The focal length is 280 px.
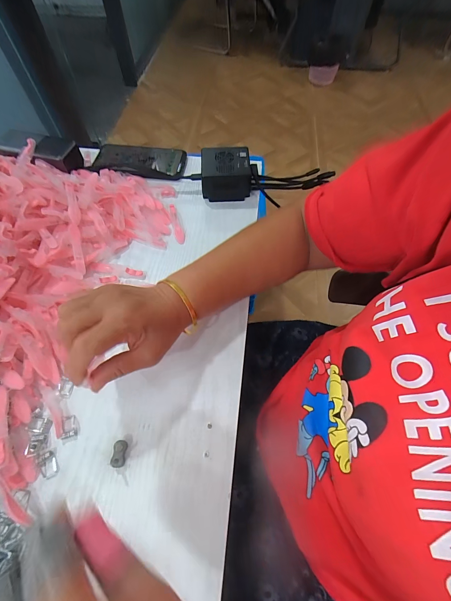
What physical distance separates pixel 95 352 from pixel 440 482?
0.256 meters

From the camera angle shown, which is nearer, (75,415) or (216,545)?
(216,545)

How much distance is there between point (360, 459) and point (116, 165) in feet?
1.774

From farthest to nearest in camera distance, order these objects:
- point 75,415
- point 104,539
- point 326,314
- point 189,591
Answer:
point 326,314 > point 75,415 > point 189,591 > point 104,539

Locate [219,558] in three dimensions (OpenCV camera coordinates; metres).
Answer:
(-0.005, 0.225, 0.245)

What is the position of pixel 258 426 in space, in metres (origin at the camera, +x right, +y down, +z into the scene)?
(0.051, 0.192, 0.428)

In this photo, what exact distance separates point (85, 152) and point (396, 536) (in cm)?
65.4

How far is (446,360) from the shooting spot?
0.690 feet

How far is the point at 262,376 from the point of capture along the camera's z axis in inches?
18.91

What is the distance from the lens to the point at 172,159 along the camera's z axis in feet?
1.652

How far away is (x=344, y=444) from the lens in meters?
0.284

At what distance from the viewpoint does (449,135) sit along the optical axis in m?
0.212

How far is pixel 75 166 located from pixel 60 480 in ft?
1.511

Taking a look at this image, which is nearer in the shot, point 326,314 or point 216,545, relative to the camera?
point 216,545

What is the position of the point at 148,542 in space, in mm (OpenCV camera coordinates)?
(-70, 219, 254)

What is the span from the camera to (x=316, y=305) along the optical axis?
43.90 inches

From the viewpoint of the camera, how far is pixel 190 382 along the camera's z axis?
32.2 cm

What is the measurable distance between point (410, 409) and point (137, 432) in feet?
0.837

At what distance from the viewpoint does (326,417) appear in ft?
1.133

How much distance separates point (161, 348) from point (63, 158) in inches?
15.19

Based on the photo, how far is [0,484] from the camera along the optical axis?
0.847 feet

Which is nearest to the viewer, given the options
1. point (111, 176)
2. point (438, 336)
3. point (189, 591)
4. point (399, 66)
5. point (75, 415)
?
point (438, 336)
